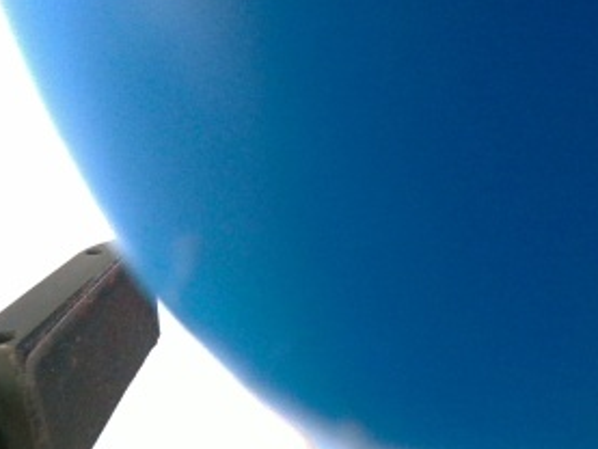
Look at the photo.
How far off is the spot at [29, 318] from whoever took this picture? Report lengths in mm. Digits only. 70
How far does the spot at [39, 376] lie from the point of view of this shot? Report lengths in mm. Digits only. 65
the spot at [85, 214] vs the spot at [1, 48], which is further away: spot at [1, 48]
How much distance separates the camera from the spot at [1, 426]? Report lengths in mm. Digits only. 65
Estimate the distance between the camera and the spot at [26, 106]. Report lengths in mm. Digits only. 231
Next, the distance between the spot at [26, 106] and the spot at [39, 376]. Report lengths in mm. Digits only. 206
